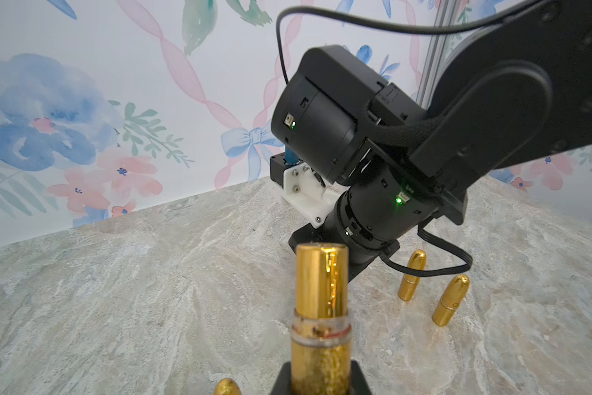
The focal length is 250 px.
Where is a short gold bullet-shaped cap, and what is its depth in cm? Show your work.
Position in the image: (322, 259)
Edge pixels: (296, 281), (347, 281)
Apparent span = 347 - 296 = 51 px
Real span ≈ 1.5 cm
Distance = focal length · real span / apparent span = 250 · 1.5 / 51 = 7.4 cm
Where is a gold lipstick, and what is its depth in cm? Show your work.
Position in the image: (322, 326)
Edge pixels: (291, 345), (350, 345)
Apparent span = 350 - 291 = 59 px
Real span ≈ 1.7 cm
Distance = focal length · real span / apparent span = 250 · 1.7 / 59 = 7.2 cm
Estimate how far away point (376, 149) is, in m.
0.160
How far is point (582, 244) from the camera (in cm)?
42.2
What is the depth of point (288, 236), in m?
0.407
